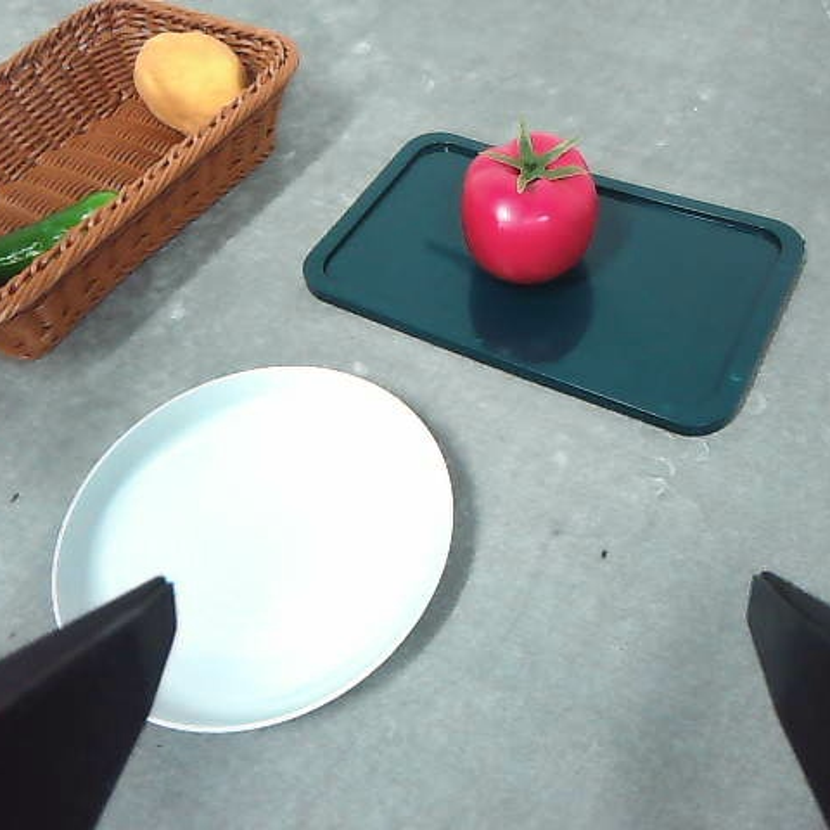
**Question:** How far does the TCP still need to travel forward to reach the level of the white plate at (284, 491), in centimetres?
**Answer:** Approximately 24.3 centimetres.

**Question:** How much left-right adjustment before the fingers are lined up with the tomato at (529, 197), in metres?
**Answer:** It comes to 0.035 metres to the right.

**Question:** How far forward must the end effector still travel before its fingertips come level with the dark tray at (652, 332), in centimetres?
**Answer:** 31.2 centimetres from the fingertips.

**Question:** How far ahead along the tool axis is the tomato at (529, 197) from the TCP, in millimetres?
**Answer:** Estimated 316 millimetres.

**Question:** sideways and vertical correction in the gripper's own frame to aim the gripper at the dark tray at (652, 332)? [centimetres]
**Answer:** Aligning the claw with the dark tray at (652, 332) in the tool frame takes 10.5 centimetres to the right and 4.2 centimetres down.

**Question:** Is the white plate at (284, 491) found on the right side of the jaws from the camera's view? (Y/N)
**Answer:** N.

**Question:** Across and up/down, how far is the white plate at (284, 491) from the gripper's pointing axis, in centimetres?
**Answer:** It's 8.9 centimetres to the left and 10.5 centimetres down.

